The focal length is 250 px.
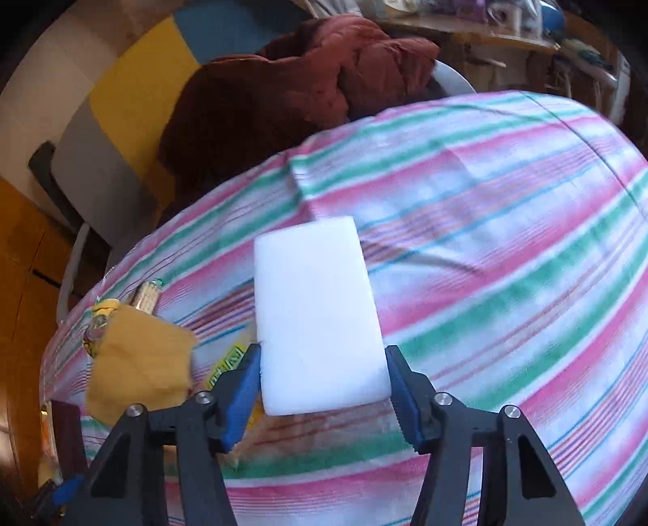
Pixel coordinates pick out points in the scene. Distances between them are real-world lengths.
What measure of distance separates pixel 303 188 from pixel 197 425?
0.181 m

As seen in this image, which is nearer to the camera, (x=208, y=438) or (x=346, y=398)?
(x=208, y=438)

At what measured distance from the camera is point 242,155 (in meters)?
0.346

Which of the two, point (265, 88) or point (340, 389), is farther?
point (265, 88)

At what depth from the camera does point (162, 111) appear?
47.1cm

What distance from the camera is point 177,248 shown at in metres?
0.225

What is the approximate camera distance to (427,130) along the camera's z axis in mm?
182

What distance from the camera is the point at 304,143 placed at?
0.726 ft

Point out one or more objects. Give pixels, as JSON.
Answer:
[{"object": "striped wall", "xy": [121, 93]}]

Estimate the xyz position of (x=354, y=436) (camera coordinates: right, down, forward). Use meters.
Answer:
(0.017, 0.083, 0.116)

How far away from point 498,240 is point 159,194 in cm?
92.4

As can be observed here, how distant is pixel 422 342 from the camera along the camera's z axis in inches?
4.92

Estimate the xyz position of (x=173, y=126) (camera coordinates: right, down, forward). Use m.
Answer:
(-0.340, -0.357, 0.404)

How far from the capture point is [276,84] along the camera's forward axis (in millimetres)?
200

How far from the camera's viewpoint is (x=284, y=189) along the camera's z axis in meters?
0.201

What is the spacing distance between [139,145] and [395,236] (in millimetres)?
819

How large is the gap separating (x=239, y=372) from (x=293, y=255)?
0.066 m

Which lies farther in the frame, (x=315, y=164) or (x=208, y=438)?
(x=315, y=164)
